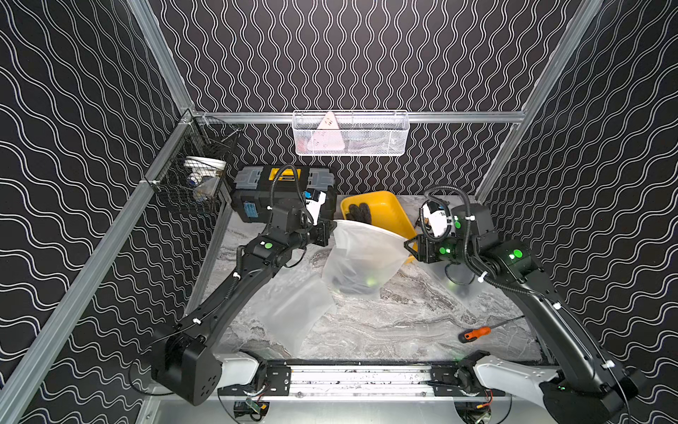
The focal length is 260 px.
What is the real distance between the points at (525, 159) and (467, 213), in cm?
66.5
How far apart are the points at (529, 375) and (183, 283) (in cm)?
101.8
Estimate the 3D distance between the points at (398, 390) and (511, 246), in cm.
53.8
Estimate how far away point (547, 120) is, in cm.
86.7
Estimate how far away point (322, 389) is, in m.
0.754
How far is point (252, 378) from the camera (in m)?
0.643
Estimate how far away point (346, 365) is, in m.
0.796
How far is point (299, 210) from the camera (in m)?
0.591
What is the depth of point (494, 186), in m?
1.165
